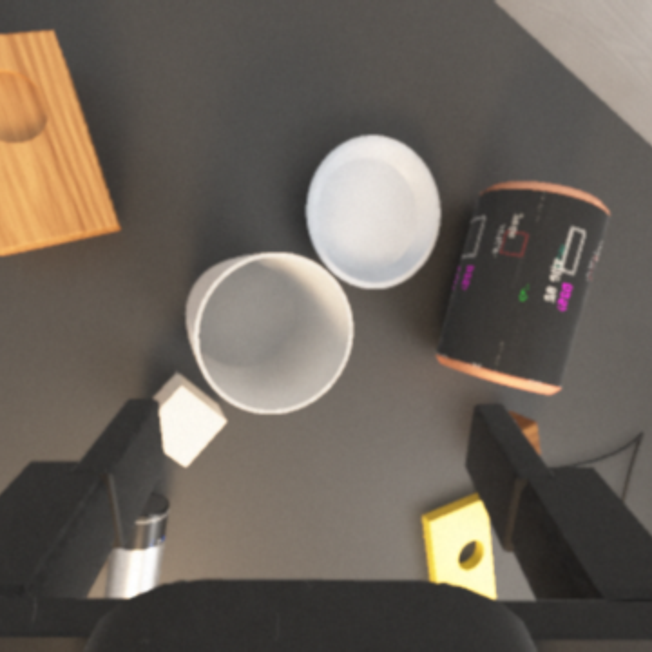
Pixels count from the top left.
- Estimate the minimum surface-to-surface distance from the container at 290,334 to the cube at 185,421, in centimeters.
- 1.5 centimeters
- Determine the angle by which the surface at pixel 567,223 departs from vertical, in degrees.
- 71 deg
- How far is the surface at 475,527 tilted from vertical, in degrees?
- 90 deg
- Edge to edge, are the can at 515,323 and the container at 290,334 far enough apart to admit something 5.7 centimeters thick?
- Yes
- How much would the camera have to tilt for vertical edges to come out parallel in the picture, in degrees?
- 67 deg
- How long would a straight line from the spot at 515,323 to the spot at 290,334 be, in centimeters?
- 12.3 centimeters
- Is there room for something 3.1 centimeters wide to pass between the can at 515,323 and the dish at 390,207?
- No
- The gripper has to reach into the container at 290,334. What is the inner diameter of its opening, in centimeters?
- 6.5 centimeters
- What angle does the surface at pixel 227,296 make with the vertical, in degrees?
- 90 deg
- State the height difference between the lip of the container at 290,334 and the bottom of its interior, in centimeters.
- 7.1 centimeters
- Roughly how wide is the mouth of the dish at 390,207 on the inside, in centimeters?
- 7.9 centimeters
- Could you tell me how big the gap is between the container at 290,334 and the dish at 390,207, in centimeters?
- 2.1 centimeters
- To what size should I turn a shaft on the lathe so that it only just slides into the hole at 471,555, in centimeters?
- 2.4 centimeters
